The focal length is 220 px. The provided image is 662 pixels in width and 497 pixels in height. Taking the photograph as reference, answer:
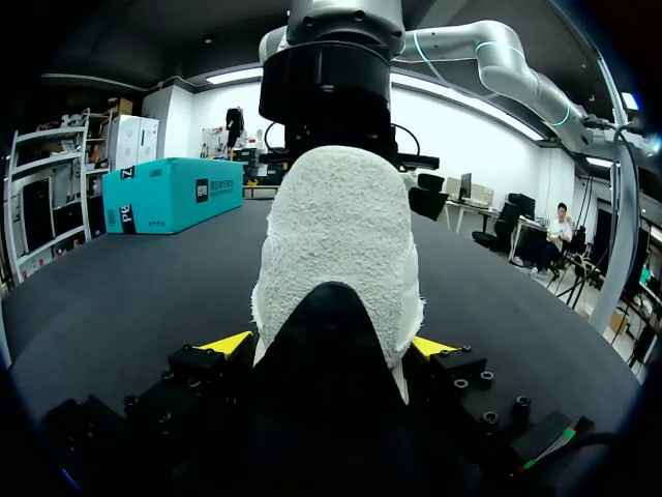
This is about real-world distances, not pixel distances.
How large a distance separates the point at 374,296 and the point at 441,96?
384.9 cm

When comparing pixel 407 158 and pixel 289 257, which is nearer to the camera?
pixel 289 257

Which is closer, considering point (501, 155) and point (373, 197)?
point (373, 197)

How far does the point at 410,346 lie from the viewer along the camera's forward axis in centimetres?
9.3

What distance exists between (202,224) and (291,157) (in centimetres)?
40.1

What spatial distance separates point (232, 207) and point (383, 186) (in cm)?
65.7

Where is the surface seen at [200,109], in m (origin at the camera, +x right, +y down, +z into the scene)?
(-2.208, -2.487, 2.649)

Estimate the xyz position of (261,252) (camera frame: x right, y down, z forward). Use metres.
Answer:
(-0.099, -0.003, 0.309)

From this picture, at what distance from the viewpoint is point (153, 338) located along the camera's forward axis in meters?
0.117

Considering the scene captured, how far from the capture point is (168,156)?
7.872 ft

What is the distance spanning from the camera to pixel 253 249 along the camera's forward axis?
0.316 metres

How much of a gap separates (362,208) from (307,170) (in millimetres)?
25

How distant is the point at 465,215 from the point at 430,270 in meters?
3.441

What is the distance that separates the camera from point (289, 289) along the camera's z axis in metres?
0.075

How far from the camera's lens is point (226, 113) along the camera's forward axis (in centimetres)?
270.7

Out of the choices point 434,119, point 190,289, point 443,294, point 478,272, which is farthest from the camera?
point 434,119

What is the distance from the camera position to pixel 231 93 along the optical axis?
259.6 cm

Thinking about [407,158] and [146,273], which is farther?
[146,273]

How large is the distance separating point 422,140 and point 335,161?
352.0 cm

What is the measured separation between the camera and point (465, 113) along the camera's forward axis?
2577 millimetres

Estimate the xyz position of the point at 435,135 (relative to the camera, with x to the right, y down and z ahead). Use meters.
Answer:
(1.681, -1.866, 2.760)

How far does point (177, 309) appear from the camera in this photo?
0.157 meters

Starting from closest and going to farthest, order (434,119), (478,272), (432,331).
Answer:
(432,331) → (478,272) → (434,119)
